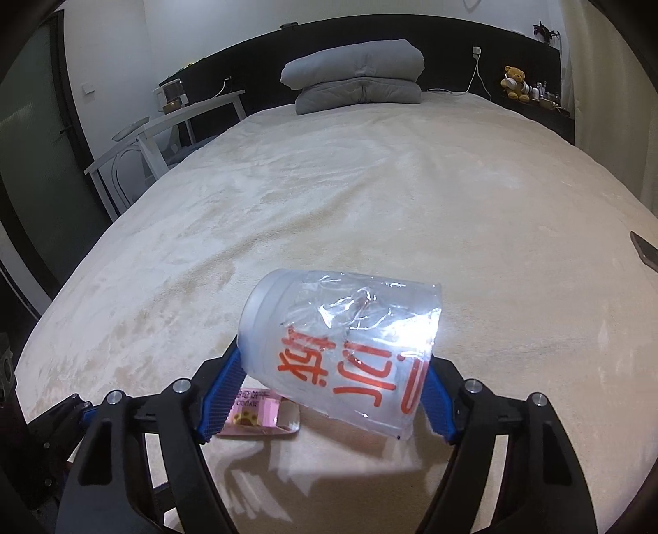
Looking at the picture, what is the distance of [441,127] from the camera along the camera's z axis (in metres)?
0.498

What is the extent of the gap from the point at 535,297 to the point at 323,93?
119.1 centimetres

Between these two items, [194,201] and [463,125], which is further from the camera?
[463,125]

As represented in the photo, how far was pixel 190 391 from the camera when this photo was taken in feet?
0.217

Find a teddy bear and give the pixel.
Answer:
[513, 82]

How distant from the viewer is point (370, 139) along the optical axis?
0.469 m

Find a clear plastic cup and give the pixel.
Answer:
(341, 349)

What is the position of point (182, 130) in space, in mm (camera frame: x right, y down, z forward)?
(-1113, -1110, 1494)

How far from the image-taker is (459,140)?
1.366 feet

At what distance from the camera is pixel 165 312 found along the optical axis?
8.43 inches

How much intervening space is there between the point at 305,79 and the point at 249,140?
51.9cm

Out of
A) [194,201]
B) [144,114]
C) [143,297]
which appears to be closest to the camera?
[143,297]

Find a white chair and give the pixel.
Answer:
(164, 131)

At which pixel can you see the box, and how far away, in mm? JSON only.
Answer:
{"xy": [255, 415], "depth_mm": 113}

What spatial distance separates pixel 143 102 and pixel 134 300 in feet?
6.186

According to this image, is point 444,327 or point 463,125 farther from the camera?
point 463,125

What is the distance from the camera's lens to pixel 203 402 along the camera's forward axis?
0.209ft

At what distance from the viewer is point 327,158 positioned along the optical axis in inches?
16.44

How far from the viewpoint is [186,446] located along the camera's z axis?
4.5 cm

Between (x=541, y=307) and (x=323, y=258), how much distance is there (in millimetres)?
191

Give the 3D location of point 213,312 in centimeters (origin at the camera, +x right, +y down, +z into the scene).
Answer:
(-9.9, 3.5, 20.4)
